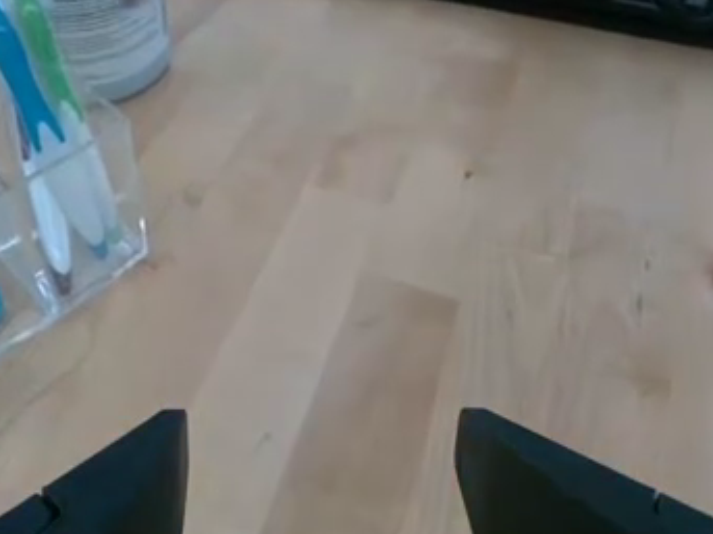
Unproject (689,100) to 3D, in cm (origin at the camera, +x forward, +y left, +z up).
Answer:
(45.2, -20.1, 10.1)

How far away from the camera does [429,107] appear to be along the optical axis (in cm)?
42.6

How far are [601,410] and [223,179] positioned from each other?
215 mm

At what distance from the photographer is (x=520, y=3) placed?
507mm

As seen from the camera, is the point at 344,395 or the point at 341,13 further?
the point at 341,13

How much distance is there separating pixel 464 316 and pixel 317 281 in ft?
0.23

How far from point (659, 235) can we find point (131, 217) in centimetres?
26.3

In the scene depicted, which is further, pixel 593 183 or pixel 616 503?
pixel 593 183

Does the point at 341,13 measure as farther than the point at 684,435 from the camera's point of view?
Yes

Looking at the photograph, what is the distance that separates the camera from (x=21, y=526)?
61 mm

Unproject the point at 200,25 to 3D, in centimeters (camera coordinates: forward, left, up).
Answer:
(46.7, 10.9, 16.7)

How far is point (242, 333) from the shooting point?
295 mm

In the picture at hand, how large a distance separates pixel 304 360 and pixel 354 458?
0.05m

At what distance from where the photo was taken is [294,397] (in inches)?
10.84

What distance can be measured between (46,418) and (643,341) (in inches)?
10.21

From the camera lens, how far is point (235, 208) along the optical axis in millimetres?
348

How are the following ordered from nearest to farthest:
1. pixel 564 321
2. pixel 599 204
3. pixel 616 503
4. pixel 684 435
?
pixel 616 503 < pixel 684 435 < pixel 564 321 < pixel 599 204

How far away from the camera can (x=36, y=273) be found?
0.27 m

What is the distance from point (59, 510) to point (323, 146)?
1.110ft

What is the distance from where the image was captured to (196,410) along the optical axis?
0.873 feet

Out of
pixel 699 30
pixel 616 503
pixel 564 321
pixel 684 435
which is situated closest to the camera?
pixel 616 503

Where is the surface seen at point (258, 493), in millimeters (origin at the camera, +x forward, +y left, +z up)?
(245, 37, -85)

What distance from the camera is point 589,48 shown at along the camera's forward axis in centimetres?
48.5
